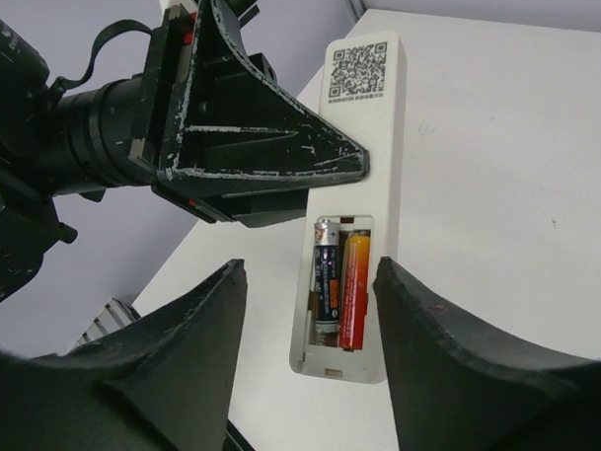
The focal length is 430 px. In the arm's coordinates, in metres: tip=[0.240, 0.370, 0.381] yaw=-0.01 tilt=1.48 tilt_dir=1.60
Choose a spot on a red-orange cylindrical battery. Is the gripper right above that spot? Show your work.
Red-orange cylindrical battery: at (357, 246)
Spot straight below the gripper: (329, 284)
Error right in the image ≈ 0.013 m
Error up in the image ≈ 0.012 m
Image right, in the arm's axes = (cos(yaw), sin(yaw)) = (cos(-0.01), sin(-0.01)) = (1.000, -0.010)
Image up, in the arm's axes = (-sin(yaw), cos(yaw)) = (0.010, 1.000)
Move = error right · image right + error up · image up = 0.013 · (1.000, -0.010) + 0.012 · (0.010, 1.000) = (0.013, 0.012) m
New position = tip + move = (0.240, 0.370) + (0.013, 0.012) = (0.253, 0.382) m
Length of the move = √(0.013² + 0.012²) = 0.018 m
Lined up (within 0.02 m)? 0.018 < 0.02, so yes
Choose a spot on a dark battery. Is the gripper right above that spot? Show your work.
Dark battery: at (326, 251)
Spot straight below the gripper: (329, 284)
Error right in the image ≈ 0.001 m
Error up in the image ≈ 0.012 m
Image right, in the arm's axes = (cos(yaw), sin(yaw)) = (cos(-0.01), sin(-0.01)) = (1.000, -0.010)
Image up, in the arm's axes = (-sin(yaw), cos(yaw)) = (0.010, 1.000)
Move = error right · image right + error up · image up = 0.001 · (1.000, -0.010) + 0.012 · (0.010, 1.000) = (0.001, 0.012) m
New position = tip + move = (0.240, 0.370) + (0.001, 0.012) = (0.241, 0.382) m
Length of the move = √(0.001² + 0.012²) = 0.012 m
Lined up (within 0.02 m)? 0.012 < 0.02, so yes
